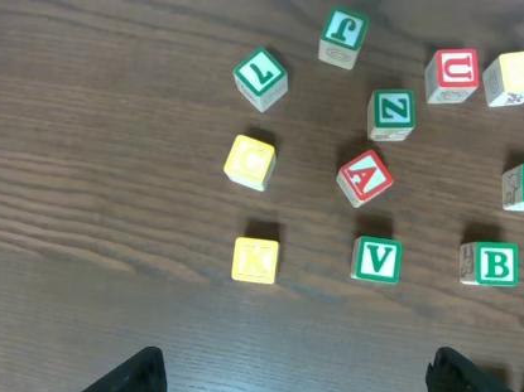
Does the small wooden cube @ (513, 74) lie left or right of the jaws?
right
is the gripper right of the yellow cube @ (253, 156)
yes
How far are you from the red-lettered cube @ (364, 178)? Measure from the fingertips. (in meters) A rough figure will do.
0.22
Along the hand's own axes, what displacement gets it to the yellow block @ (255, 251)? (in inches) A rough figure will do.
left 1, then down 3, then forward 7
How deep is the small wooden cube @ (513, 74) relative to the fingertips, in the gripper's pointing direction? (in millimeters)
251
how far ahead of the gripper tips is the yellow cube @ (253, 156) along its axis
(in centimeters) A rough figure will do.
22
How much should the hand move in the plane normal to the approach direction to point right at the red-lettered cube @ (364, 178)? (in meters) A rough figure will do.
right 0.05, then down 0.03
